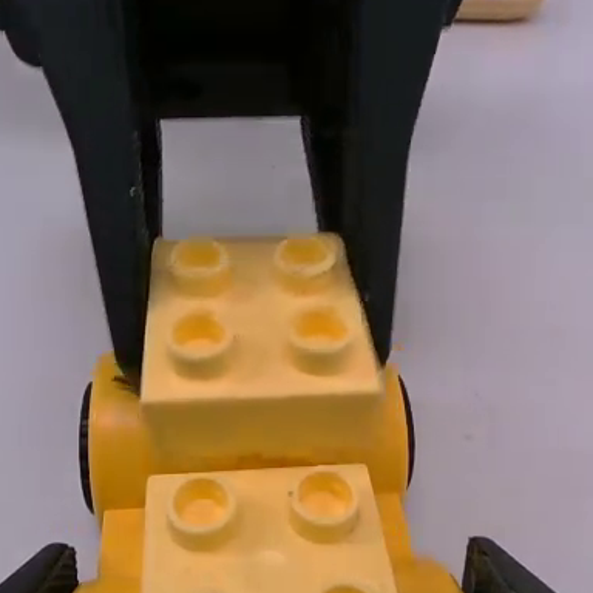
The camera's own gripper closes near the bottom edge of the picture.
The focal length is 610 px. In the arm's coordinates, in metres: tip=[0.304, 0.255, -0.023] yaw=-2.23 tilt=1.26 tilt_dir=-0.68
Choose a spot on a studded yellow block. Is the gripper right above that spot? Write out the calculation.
Studded yellow block: pixel (272, 581)
Where the gripper would land: (268, 579)
Offset right in the image ≈ 0.000 m
Offset up in the image ≈ -0.011 m
Image right, in the arm's axes = (cos(yaw), sin(yaw)) = (cos(-2.23), sin(-2.23)) = (-0.612, -0.790)
Image up, in the arm's axes = (-sin(yaw), cos(yaw)) = (0.790, -0.612)
Move = offset right × image right + offset up × image up = 0.000 × (-0.612, -0.790) + (-0.011) × (0.790, -0.612) = (-0.009, 0.007) m
New position = tip + move = (0.304, 0.255) + (-0.009, 0.007) = (0.295, 0.262) m
Distance to move = √((-0.009)² + 0.007²) = 0.011 m
Lined up (within 0.02 m)? 0.011 < 0.02, so yes
